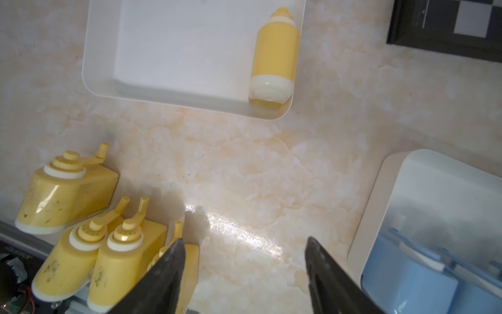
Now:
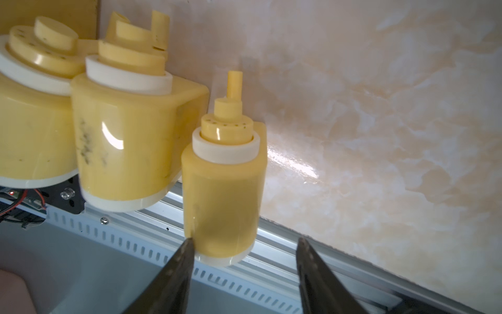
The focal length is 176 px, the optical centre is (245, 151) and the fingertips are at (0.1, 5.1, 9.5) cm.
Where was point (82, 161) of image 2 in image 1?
[94, 284]
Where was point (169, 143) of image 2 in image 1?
[137, 271]
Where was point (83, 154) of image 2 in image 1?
[96, 281]
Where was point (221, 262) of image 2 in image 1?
out of view
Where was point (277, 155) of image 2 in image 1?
[207, 265]
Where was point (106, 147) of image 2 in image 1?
[108, 278]
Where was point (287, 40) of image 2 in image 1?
[207, 203]
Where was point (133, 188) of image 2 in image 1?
[115, 298]
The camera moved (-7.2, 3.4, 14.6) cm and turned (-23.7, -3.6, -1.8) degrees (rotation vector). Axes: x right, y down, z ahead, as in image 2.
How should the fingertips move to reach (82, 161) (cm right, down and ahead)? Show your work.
Match in image 1: (94, 284)
Lens distortion: small, but non-square pixels can throw off triangulation
Estimated depth ≈ 8.2 cm
Right of the camera = (x - centre x) · depth / focal length = (82 - 245) · 8.2 / 176 = -7.6 cm
Down from the camera = (y - centre y) · depth / focal length = (161 - 151) · 8.2 / 176 = 0.5 cm
From the fingertips = (right, down, depth) - fingertips = (-7.6, 0.5, 8.2) - (0.1, 5.1, 9.5) = (-7.7, -4.6, -1.3) cm
If I closed now, would that point be between the fingertips? no
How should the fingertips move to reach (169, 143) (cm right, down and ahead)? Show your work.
Match in image 1: (137, 271)
Lens distortion: small, but non-square pixels can throw off triangulation
Estimated depth ≈ 9.2 cm
Right of the camera = (x - centre x) · depth / focal length = (169 - 245) · 9.2 / 176 = -4.0 cm
Down from the camera = (y - centre y) · depth / focal length = (143 - 151) · 9.2 / 176 = -0.4 cm
From the fingertips = (right, down, depth) - fingertips = (-4.0, -0.4, 9.2) - (0.1, 5.1, 9.5) = (-4.1, -5.5, -0.3) cm
If I closed now, would that point be between the fingertips? no
